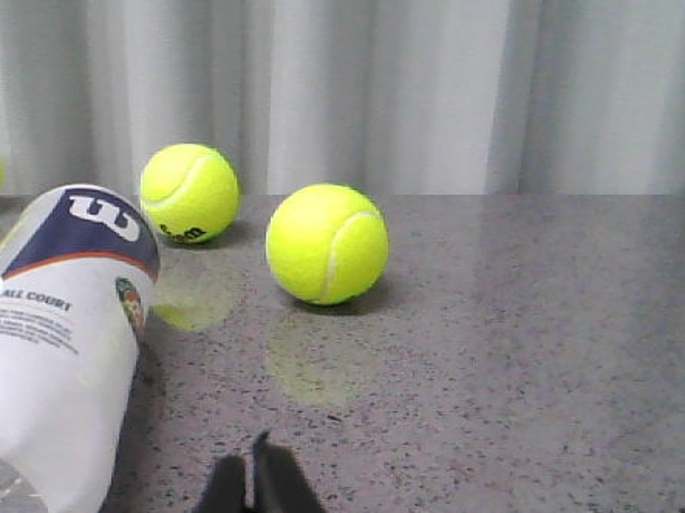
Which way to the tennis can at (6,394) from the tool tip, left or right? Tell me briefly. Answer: To bring the tool in line with the tennis can at (6,394), nudge it left.
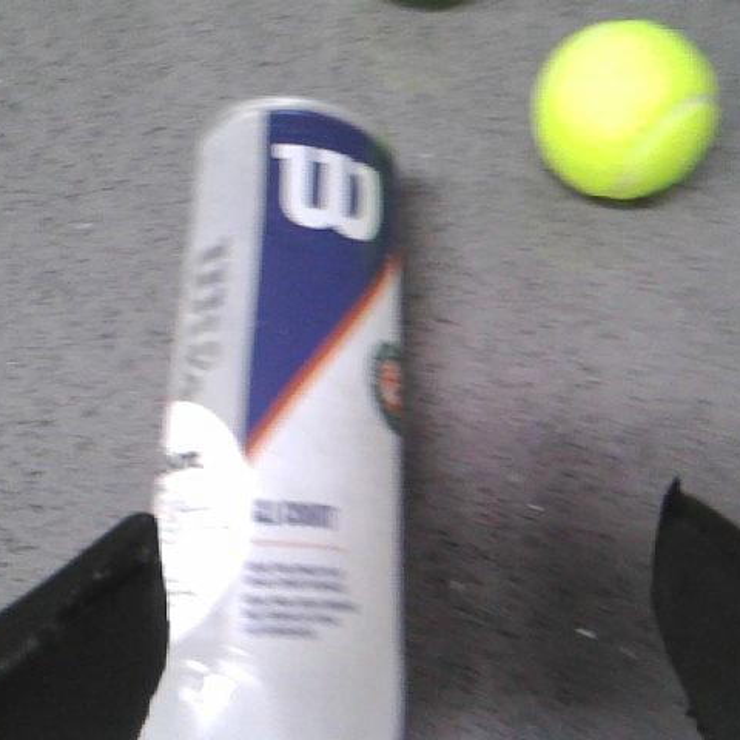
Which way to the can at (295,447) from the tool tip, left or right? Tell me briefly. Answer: To bring the tool in line with the can at (295,447), nudge it left.
